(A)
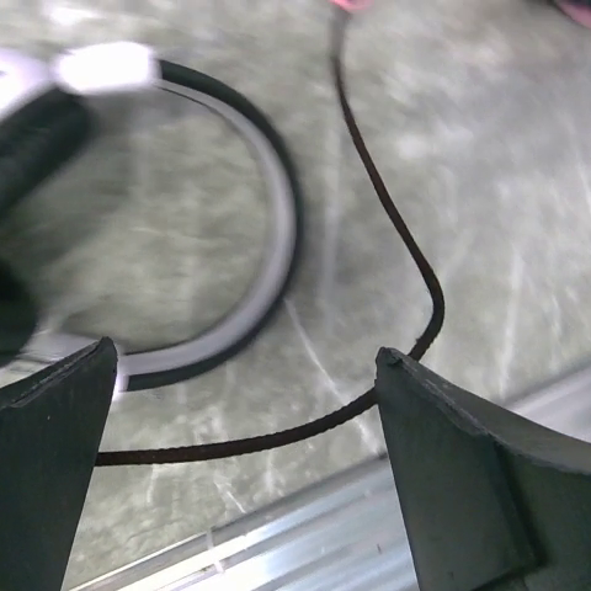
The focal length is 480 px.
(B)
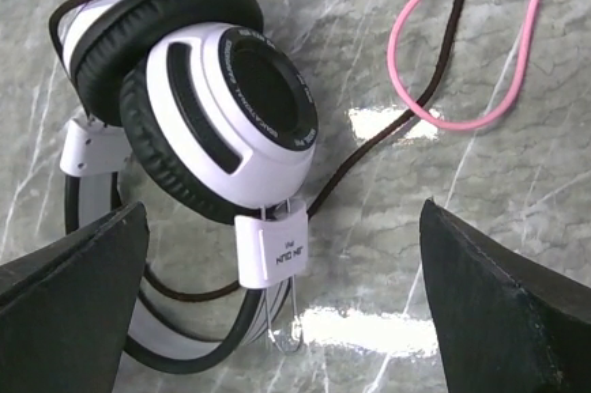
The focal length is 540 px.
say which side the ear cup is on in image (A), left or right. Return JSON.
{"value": "left"}
